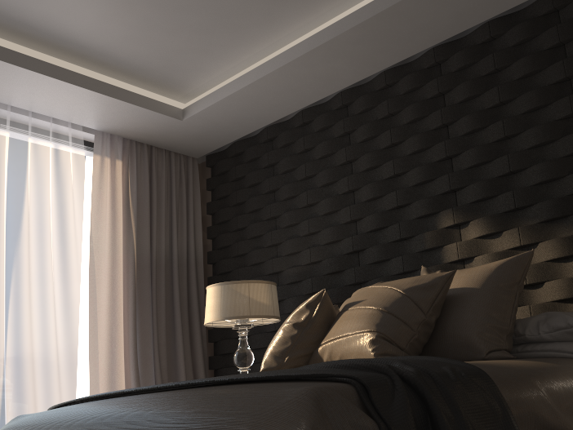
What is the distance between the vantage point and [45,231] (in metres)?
4.90

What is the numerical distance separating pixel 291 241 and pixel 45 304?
1.62 meters

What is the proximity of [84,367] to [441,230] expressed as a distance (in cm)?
255

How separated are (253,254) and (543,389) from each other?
10.4ft

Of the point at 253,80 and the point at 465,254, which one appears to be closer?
the point at 465,254

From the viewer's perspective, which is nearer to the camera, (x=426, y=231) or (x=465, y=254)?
(x=465, y=254)

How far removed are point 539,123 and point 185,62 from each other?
2319 mm

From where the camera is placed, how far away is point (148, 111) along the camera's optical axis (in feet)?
16.5

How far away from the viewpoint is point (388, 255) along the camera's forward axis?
14.1 ft

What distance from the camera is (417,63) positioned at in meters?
4.32

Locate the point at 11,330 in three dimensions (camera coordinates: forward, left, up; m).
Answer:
(4.67, 1.67, -0.70)

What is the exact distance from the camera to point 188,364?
5.46m

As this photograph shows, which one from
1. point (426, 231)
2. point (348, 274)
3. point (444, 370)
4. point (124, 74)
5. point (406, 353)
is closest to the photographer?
point (444, 370)

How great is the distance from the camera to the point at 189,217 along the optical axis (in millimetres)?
5846

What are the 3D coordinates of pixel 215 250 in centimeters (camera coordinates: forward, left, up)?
(571, 54, -27)

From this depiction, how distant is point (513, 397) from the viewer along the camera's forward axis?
219 centimetres

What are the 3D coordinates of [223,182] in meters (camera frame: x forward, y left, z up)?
(5.78, 0.50, 0.26)

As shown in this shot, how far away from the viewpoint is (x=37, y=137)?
16.4ft

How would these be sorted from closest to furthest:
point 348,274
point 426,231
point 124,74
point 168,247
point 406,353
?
point 406,353
point 426,231
point 348,274
point 124,74
point 168,247

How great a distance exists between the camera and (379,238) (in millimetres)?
4405

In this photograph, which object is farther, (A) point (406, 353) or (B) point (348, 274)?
(B) point (348, 274)

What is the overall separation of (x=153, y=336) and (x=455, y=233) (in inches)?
95.6

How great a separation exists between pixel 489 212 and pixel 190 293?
2.69 meters
